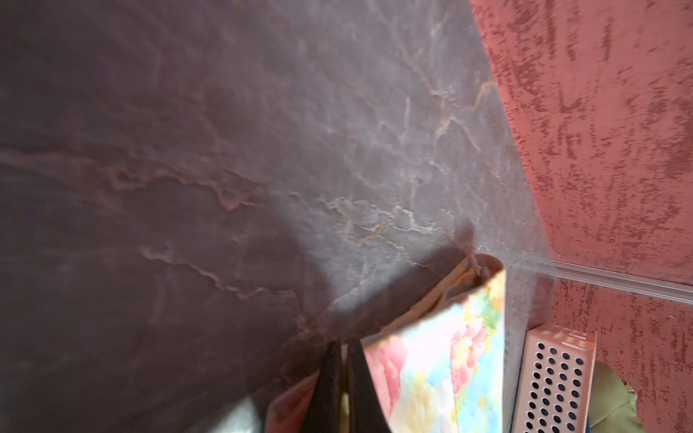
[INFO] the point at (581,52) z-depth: 19.5 centimetres
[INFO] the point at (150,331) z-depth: 6.2 centimetres
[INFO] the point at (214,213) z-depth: 6.9 centimetres
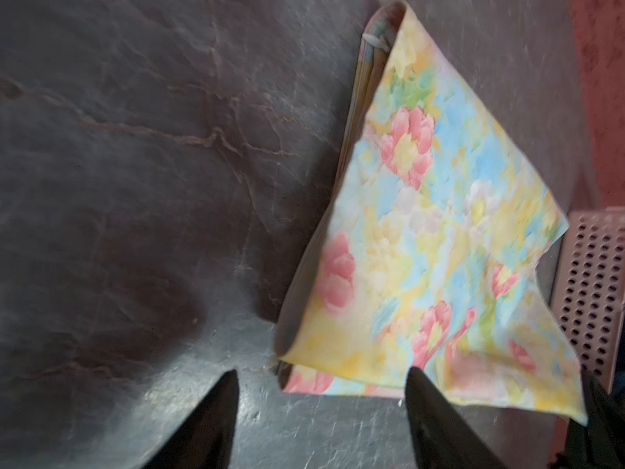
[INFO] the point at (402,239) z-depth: 15.3 centimetres
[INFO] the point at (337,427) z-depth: 16.7 centimetres
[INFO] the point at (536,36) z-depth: 29.7 centimetres
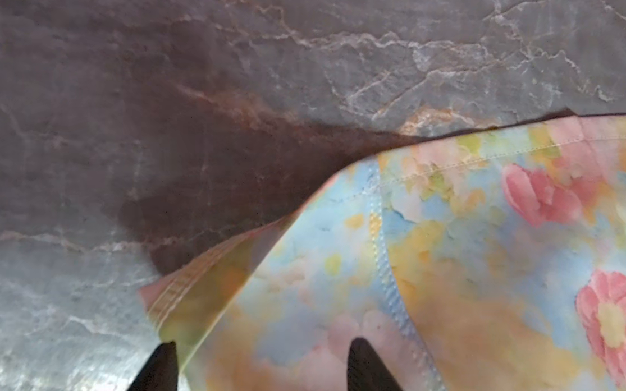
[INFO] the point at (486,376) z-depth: 14.7 centimetres
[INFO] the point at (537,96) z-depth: 20.0 centimetres
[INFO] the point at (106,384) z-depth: 13.0 centimetres
